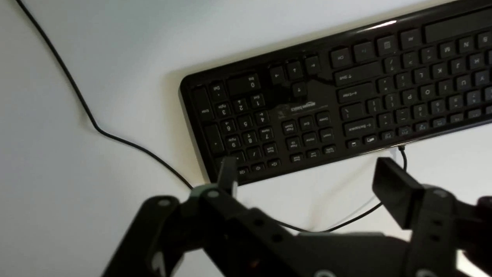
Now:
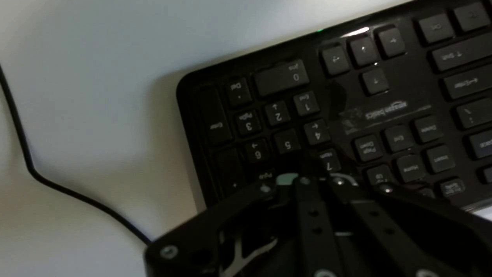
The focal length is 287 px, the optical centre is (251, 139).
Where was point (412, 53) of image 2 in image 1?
[324, 73]
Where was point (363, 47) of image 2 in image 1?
[294, 69]
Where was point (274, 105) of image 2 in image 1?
[239, 101]
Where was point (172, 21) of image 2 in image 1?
[175, 35]
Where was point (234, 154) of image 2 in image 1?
[215, 127]
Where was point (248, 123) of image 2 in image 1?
[223, 110]
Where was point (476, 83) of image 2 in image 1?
[355, 95]
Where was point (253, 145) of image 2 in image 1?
[226, 123]
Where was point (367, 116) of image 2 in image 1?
[292, 109]
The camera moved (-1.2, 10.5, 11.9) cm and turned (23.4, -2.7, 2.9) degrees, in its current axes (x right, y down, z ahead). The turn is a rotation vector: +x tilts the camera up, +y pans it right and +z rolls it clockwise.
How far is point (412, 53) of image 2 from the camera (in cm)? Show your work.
In image 1: (324, 73)
Lens distortion: small
With the camera's turn undone = (324, 73) rotated by (-23.4, 2.7, -2.9) degrees = (337, 188)
Disparity in y = 188 - 53 = 135 px
Pixels from centre = 188 - 139 = 49 px
Depth = (focal length * move down - pixels from centre * move ahead) / disparity = (287 * 10.5 - 49 * 11.9) / 135 = (3013.5 - 583.1) / 135 = 2430.4 / 135 = 18.0 cm
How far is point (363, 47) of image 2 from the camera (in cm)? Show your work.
In image 1: (294, 69)
Lens distortion: small
With the camera's turn undone = (294, 69) rotated by (-23.4, 2.7, -2.9) degrees = (307, 185)
Disparity in y = 185 - 47 = 138 px
Pixels from centre = 185 - 139 = 46 px
Depth = (focal length * move down - pixels from centre * move ahead) / disparity = (287 * 10.5 - 46 * 11.9) / 138 = (3013.5 - 547.4) / 138 = 2466.1 / 138 = 17.9 cm
